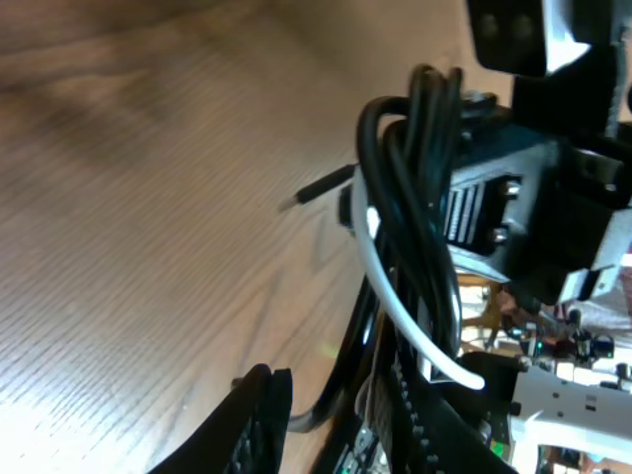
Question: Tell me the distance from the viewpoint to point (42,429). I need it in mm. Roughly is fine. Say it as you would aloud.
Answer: two hundred seventeen millimetres

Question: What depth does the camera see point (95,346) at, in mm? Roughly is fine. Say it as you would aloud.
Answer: two hundred thirty-six millimetres

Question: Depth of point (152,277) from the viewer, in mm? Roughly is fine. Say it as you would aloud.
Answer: two hundred sixty-three millimetres

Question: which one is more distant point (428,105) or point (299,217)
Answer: point (299,217)

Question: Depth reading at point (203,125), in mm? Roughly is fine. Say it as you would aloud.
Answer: two hundred eighty-nine millimetres

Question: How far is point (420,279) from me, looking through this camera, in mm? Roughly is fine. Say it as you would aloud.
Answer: one hundred twelve millimetres

